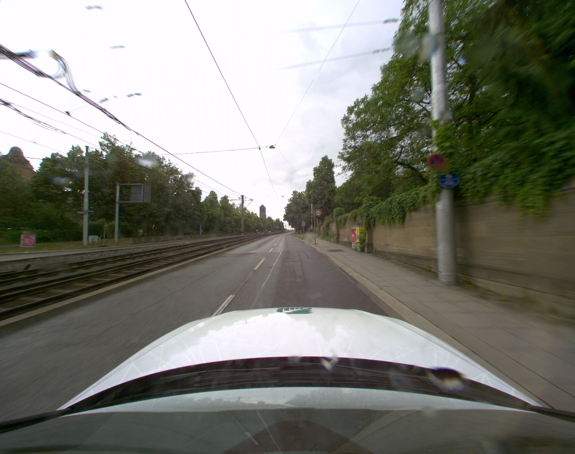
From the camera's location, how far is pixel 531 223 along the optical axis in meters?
3.64

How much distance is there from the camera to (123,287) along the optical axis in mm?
5774

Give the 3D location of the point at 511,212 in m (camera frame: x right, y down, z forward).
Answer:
(4.06, -0.24, 3.96)

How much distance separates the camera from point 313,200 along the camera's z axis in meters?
42.8

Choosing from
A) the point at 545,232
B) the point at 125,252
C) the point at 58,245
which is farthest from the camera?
the point at 58,245

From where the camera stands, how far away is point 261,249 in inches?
608

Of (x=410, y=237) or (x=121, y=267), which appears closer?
(x=410, y=237)

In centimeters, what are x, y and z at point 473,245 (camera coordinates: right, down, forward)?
(410, 43, 486)

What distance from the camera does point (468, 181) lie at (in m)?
4.74

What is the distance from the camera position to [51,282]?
6.80 m

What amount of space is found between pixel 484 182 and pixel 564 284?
2.11m

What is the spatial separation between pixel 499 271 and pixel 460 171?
230cm

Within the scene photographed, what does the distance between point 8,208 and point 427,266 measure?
3991 centimetres

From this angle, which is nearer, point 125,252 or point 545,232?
point 545,232

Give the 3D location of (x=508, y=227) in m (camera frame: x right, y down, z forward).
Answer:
(4.06, 0.04, 4.02)

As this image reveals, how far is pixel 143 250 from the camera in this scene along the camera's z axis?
16727 millimetres

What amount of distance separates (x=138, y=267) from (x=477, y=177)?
480 inches

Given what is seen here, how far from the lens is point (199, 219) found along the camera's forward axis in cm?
4831

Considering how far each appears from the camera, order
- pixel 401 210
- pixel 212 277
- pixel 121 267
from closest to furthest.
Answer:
pixel 212 277, pixel 401 210, pixel 121 267

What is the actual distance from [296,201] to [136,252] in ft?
220

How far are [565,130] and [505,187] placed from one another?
1.23 meters

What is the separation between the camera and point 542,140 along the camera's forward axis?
3.28 metres

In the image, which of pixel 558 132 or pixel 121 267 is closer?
pixel 558 132
